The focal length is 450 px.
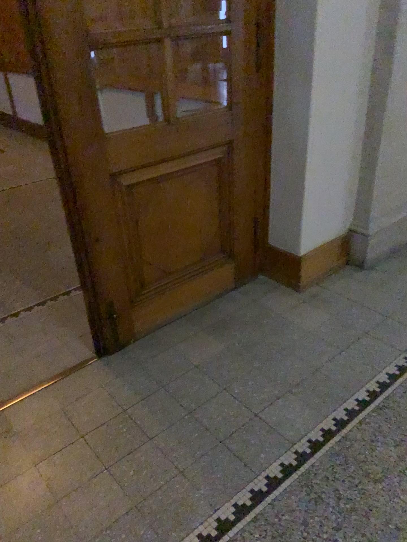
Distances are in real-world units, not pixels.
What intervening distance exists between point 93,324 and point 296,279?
47.6 inches

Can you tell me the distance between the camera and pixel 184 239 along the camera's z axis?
7.74 feet

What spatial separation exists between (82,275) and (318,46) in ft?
5.02

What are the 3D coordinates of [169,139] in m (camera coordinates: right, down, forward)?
(-0.15, -0.58, 2.07)

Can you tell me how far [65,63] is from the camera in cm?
164

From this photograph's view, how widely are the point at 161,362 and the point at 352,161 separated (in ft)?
5.17

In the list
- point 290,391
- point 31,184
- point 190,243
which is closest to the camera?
point 290,391

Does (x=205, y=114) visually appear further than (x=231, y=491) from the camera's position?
Yes

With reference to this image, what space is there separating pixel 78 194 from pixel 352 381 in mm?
1448

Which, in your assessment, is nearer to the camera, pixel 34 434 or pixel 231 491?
pixel 231 491

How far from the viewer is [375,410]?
1863mm

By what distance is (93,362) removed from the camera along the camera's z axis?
224cm

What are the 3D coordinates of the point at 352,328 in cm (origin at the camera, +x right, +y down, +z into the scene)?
(79, 33, 236)

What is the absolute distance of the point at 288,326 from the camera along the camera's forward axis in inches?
94.9

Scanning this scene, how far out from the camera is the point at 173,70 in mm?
3506

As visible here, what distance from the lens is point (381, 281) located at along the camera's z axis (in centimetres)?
273

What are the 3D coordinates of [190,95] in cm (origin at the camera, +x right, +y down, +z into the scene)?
(-9, -132, 349)

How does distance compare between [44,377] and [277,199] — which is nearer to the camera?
[44,377]

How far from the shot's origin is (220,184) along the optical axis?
94.6 inches

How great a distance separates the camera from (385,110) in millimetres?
2455

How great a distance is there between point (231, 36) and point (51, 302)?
179 cm

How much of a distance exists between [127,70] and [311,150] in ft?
7.64

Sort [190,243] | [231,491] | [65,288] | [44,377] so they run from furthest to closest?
[65,288]
[190,243]
[44,377]
[231,491]
